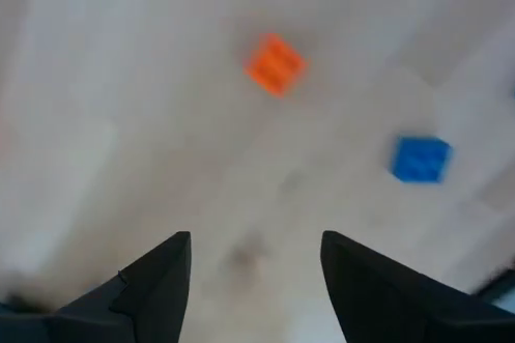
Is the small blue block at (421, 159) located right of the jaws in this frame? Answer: yep
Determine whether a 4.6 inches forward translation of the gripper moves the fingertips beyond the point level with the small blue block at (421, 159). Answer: nope
